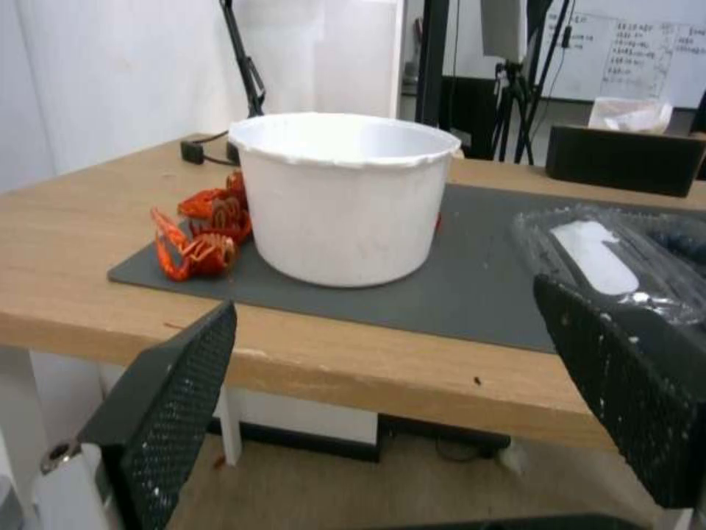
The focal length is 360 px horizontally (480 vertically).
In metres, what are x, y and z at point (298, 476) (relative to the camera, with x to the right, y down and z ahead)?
(-0.161, 0.474, 1.077)

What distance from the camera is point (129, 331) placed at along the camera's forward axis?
25.0cm

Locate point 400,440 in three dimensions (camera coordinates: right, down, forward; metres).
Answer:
(0.165, 0.438, 1.205)

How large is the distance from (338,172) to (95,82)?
0.933m

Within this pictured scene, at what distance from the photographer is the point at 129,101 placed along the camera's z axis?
889mm

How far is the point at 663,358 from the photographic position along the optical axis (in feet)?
0.242

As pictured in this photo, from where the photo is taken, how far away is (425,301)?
30.6 centimetres

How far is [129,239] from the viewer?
1.233 feet

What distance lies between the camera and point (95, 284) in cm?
29.9

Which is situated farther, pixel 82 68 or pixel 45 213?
pixel 82 68

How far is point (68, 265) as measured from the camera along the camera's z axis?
324 mm

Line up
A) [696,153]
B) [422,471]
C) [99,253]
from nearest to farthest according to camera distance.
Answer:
[99,253], [696,153], [422,471]

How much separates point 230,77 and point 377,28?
1.183ft

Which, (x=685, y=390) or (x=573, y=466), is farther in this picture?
(x=573, y=466)

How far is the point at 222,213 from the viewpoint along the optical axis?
36.9 centimetres

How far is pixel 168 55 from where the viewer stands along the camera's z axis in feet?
2.764

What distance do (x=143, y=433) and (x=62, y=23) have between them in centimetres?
111.5

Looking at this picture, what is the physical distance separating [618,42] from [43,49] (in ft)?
9.571

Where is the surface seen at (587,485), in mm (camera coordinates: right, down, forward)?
(737, 512, 1106)

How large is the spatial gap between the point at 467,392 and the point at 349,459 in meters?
0.994

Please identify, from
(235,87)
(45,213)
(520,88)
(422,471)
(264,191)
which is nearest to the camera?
(264,191)

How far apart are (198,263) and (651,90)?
307.5 centimetres
